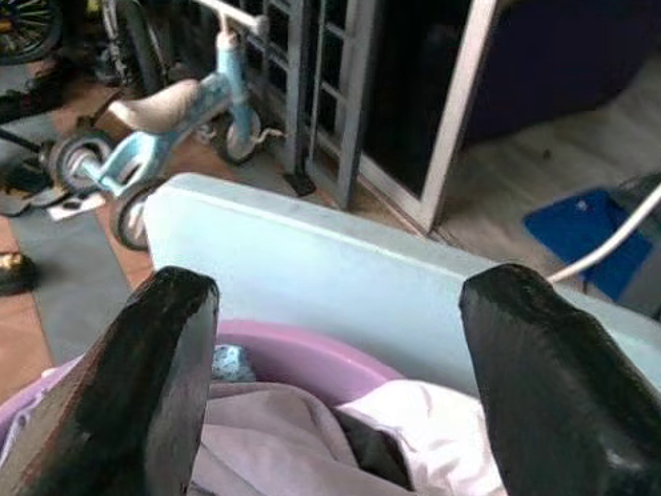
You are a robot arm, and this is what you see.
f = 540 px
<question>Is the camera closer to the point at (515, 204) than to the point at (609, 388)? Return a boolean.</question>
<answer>False</answer>
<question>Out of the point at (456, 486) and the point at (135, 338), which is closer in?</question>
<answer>The point at (135, 338).</answer>
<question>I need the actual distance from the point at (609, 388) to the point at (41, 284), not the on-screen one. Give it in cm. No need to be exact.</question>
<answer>About 118 centimetres.</answer>
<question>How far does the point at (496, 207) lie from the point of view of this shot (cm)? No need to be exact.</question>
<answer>About 122 centimetres.</answer>
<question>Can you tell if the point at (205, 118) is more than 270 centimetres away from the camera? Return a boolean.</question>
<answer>False</answer>
